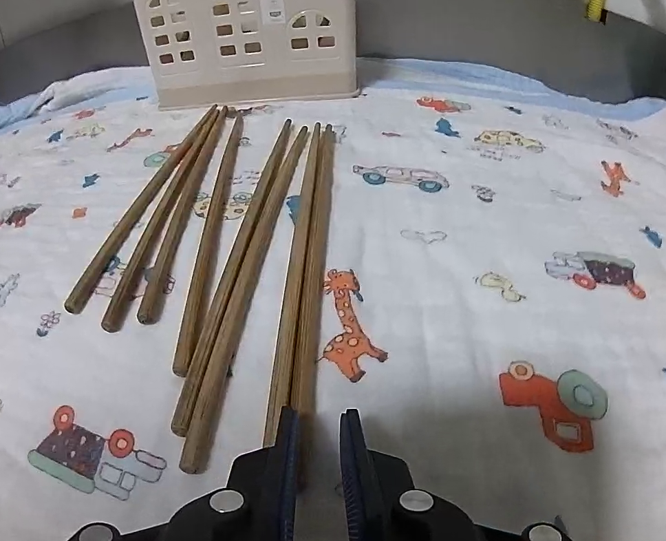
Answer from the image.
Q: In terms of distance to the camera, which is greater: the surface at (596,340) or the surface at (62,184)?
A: the surface at (62,184)
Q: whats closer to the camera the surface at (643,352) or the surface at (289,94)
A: the surface at (643,352)
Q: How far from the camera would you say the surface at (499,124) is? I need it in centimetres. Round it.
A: 31 cm
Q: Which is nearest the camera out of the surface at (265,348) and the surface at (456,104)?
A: the surface at (265,348)
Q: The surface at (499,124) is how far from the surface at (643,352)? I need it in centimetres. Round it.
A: 22 cm
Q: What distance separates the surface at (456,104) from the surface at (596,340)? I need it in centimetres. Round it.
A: 26 cm
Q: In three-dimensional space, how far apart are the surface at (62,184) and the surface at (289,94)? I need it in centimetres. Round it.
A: 20 cm
